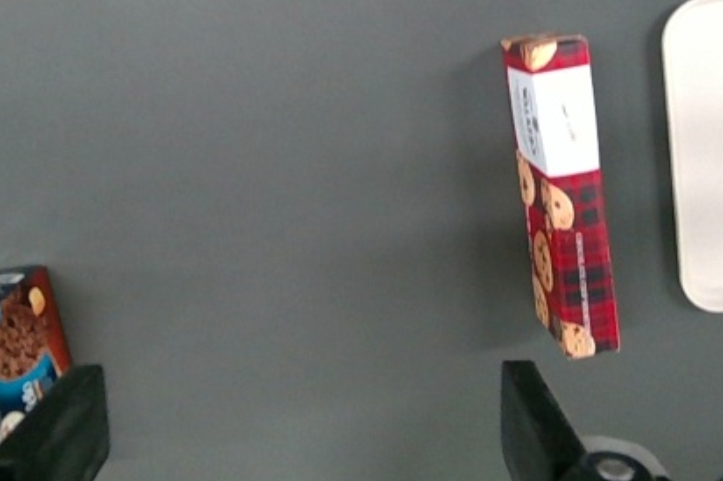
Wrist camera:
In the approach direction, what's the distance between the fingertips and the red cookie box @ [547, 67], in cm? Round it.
Around 31 cm
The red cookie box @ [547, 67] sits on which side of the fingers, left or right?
Right
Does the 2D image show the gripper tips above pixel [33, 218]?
No
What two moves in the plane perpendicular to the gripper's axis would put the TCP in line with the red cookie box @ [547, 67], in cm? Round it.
15 cm right and 6 cm up
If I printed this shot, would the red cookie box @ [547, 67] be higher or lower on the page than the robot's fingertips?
Higher
